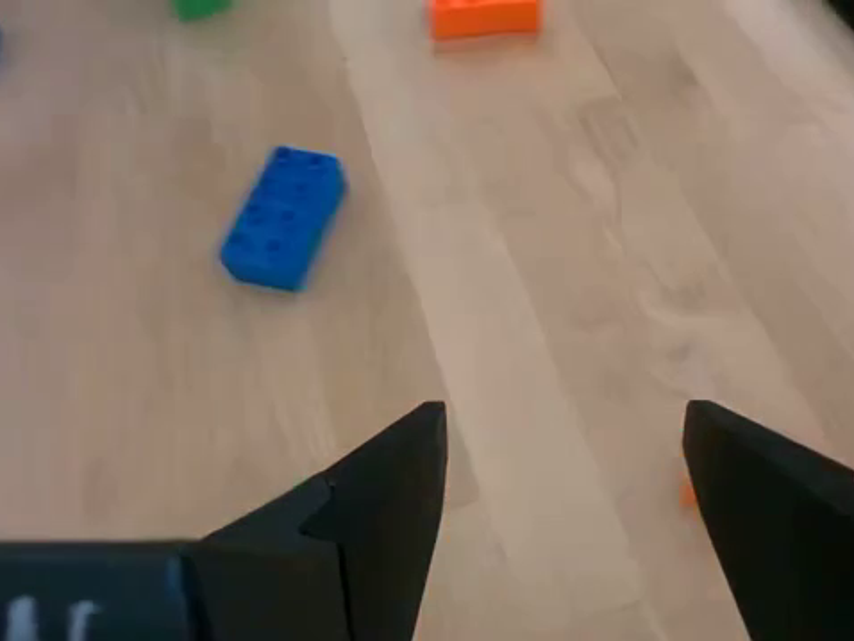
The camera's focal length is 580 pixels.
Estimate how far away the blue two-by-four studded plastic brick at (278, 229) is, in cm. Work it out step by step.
Actual size ≈ 6.3 cm
Endpoints: (255, 283), (313, 152)
Size in pixels = √((313 - 255)² + (283 - 152)²) = 143 px
Depth = focal length × actual size / size in pixels = 580 × 6.3 / 143 = 25.6 cm
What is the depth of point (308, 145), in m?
0.28
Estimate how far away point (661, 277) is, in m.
0.26
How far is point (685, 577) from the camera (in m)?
0.20
